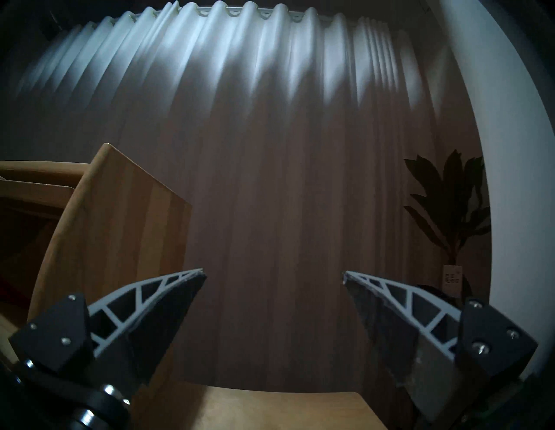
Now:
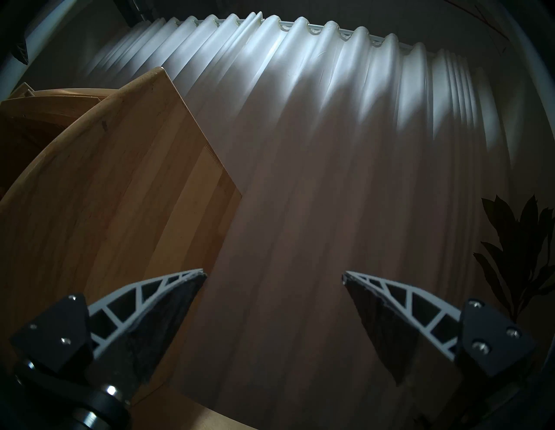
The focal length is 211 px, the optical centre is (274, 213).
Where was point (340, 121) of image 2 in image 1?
[270, 104]
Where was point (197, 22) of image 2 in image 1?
[113, 21]
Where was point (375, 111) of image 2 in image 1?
[302, 90]
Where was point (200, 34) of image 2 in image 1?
[117, 33]
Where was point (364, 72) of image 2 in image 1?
[287, 51]
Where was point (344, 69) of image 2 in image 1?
[268, 50]
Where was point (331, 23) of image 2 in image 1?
[250, 3]
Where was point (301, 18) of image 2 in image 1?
[219, 2]
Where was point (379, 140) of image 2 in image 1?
[308, 118]
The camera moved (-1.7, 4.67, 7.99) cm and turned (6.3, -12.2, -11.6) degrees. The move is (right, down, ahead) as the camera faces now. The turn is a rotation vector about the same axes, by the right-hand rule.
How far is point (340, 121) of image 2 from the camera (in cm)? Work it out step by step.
Same point in image 1: (270, 104)
Lens distortion: small
Corrected for the turn = (270, 104) rotated by (-6.3, 12.2, 11.6) degrees = (334, 135)
Shift in y = 135 - 121 = 14 px
Pixels from centre = 135 - 213 = -78 px
Depth = (focal length * move down - pixels from centre * move ahead) / shift = (211 * 4.67 - (-78) * 7.99) / 14 = (985.37 - (-623.22)) / 14 = 1608.59 / 14 = 114.9 cm
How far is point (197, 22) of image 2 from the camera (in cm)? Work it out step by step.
Same point in image 1: (113, 21)
Lens distortion: too large to triangulate
Estimated depth ≈ 160.6 cm
